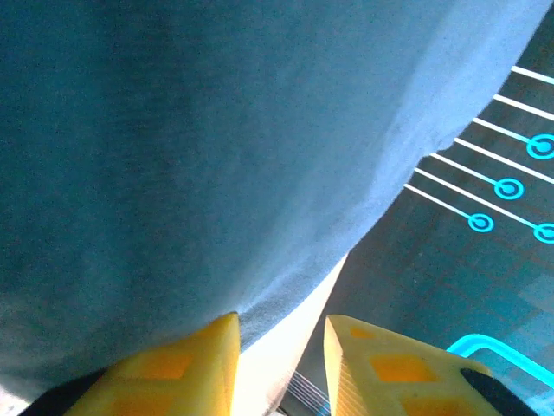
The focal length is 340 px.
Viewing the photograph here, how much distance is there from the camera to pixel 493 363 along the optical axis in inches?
13.29

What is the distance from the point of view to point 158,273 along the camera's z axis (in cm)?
6.6

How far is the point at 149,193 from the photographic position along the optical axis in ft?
0.186

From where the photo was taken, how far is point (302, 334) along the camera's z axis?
1.432 ft

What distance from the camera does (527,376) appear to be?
12.70 inches

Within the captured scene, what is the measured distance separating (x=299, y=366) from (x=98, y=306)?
24.76 inches

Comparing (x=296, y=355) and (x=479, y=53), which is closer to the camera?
(x=479, y=53)

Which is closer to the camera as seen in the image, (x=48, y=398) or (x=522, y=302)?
(x=48, y=398)

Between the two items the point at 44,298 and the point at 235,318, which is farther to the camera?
the point at 235,318

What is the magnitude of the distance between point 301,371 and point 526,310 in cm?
43.9

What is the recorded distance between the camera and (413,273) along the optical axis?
13.34 inches

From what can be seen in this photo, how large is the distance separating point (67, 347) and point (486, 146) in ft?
0.861

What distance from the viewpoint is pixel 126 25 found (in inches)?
1.73

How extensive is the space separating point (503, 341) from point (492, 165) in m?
0.186

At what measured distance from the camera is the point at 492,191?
9.80 inches

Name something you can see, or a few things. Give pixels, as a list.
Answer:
- shirt (216, 156)

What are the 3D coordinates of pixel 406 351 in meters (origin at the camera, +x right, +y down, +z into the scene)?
(0.027, 0.030, 0.070)

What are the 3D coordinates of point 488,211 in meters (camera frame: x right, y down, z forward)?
(0.164, 0.003, 0.259)
